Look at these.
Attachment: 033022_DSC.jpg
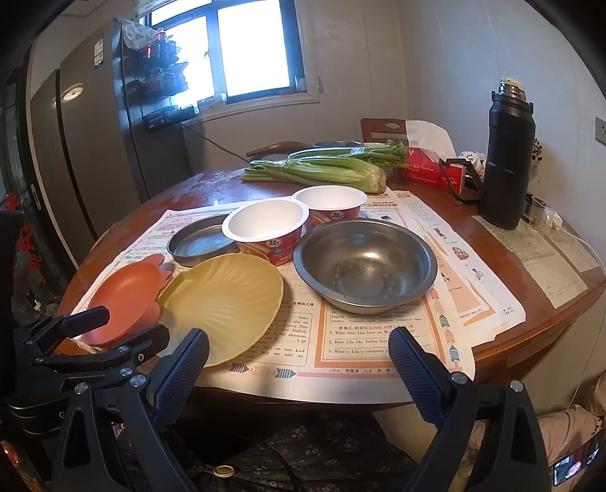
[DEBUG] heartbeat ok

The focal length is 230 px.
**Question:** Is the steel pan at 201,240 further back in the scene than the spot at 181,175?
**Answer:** no

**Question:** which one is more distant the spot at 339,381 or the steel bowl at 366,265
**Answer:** That would be the steel bowl at 366,265.

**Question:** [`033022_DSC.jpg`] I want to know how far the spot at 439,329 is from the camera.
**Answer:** Roughly 18.9 cm from the viewpoint.

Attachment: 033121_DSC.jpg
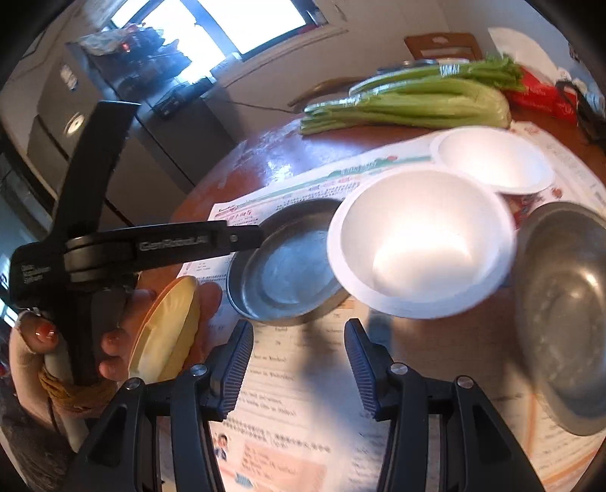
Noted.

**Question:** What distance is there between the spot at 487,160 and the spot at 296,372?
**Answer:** My estimate is 25.2 cm.

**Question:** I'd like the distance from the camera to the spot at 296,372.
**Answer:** The spot at 296,372 sits about 15.4 cm away.

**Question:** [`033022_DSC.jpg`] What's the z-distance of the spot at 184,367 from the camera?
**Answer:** About 8.2 cm from the camera.

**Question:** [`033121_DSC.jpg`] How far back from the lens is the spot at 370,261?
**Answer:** Around 16.2 cm.

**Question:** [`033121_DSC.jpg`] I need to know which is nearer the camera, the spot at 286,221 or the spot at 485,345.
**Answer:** The spot at 485,345, it seems.

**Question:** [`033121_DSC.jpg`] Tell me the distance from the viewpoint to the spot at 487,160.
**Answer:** That's 15.0 cm.

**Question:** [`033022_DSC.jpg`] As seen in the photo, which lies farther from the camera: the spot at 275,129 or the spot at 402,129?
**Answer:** The spot at 275,129 is farther.

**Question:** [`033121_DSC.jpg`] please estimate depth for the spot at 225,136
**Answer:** It's about 120.7 cm away.

